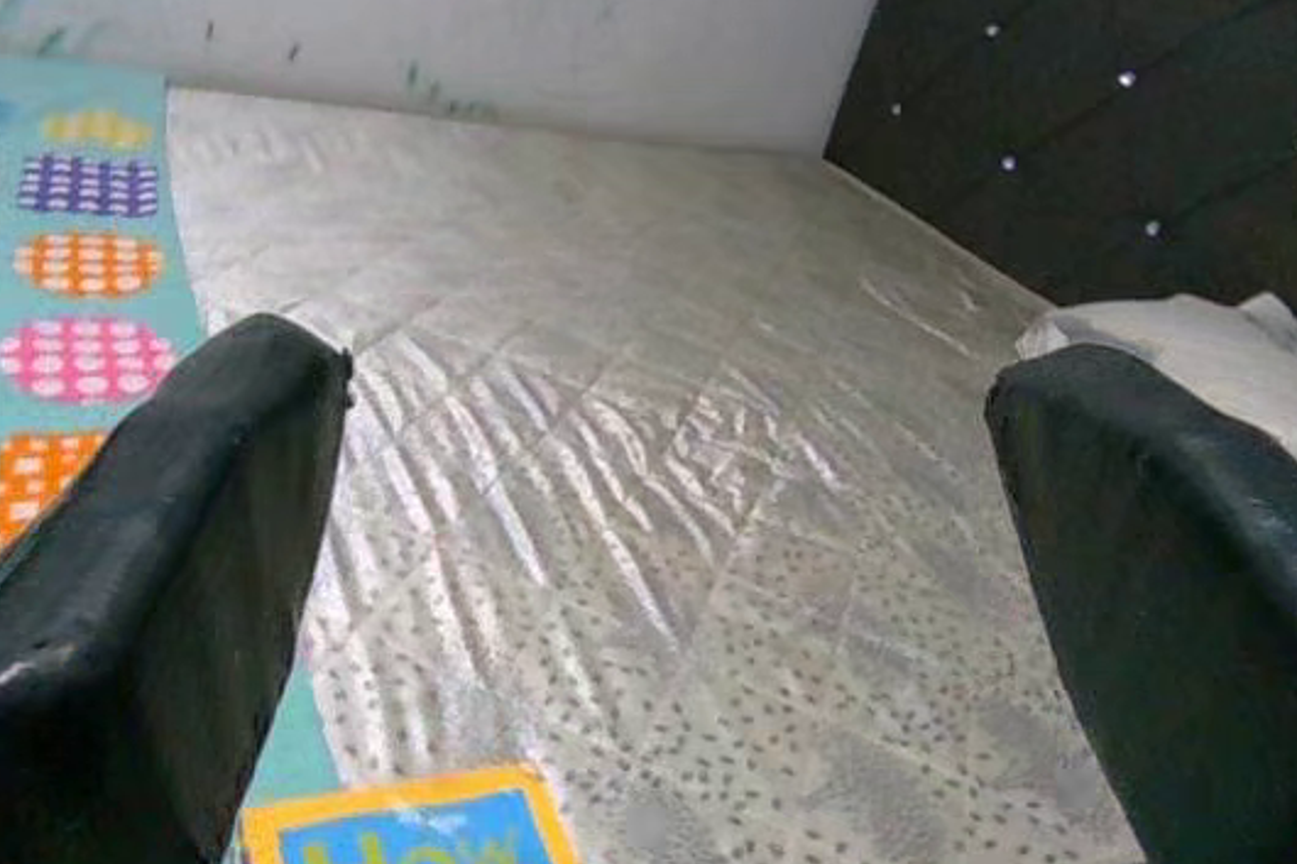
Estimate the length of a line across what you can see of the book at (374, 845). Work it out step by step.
True size ≈ 16.1 cm
Opposite edges: (243, 845), (571, 845)
Size in pixels = 571 - 243 = 328 px
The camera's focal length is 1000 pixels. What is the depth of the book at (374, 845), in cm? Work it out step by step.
Distance from the camera = focal length · true size / size in pixels = 1000 · 16.1 / 328 = 49.1 cm
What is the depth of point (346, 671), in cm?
57.2
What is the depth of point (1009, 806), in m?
0.617
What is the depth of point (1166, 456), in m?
0.075
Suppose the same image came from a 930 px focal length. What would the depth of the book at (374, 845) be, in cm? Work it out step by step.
Distance from the camera = focal length · true size / size in pixels = 930 · 16.1 / 328 = 45.6 cm
